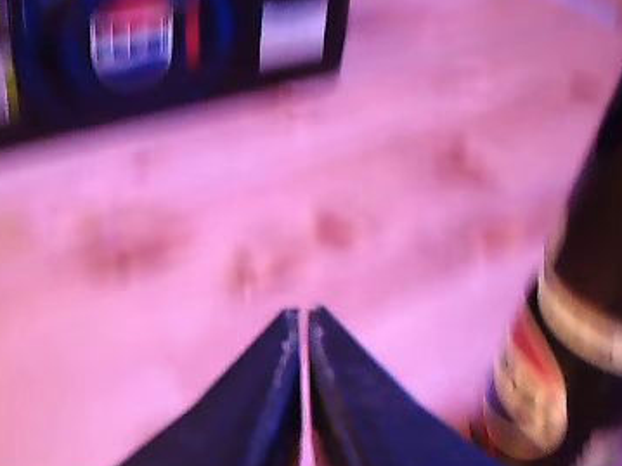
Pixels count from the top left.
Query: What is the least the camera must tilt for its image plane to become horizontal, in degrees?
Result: 50°.
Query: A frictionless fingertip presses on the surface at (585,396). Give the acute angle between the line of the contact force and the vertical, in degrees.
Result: 89°.
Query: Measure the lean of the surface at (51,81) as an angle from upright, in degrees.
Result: 5°.
